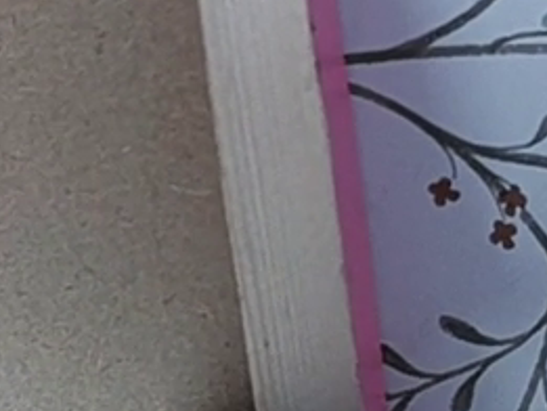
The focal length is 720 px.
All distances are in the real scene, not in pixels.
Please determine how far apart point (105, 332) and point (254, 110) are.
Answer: 4.2 centimetres
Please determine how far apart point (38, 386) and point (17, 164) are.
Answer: 3.6 centimetres
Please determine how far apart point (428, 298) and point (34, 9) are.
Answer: 7.4 centimetres
